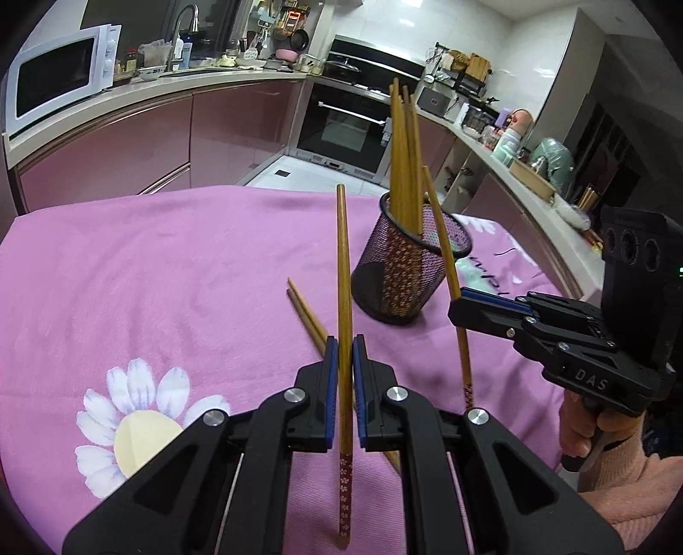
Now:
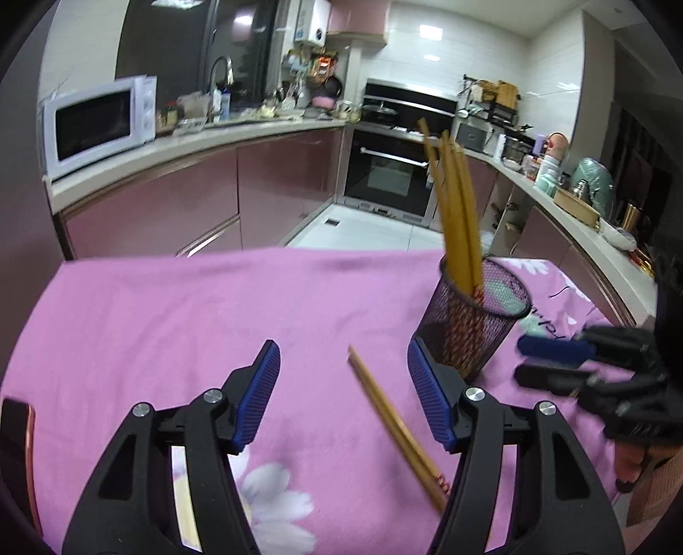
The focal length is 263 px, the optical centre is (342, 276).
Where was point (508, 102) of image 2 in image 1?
[478, 74]
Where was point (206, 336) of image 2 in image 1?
[152, 270]
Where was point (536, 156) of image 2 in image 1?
[498, 128]
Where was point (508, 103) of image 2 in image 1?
[478, 75]
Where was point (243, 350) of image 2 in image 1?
[187, 282]
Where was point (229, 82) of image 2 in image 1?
[193, 31]
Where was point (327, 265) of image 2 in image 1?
[272, 203]
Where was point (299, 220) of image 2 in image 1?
[250, 169]
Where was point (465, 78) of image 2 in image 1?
[437, 45]
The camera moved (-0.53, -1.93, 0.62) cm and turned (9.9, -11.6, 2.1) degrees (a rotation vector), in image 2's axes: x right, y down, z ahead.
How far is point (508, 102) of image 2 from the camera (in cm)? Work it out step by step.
In image 1: (478, 74)
Lens distortion: too large to triangulate
Depth: about 165.4 cm
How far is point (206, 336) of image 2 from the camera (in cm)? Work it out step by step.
In image 1: (152, 270)
Lens distortion: too large to triangulate
Depth: about 21.5 cm
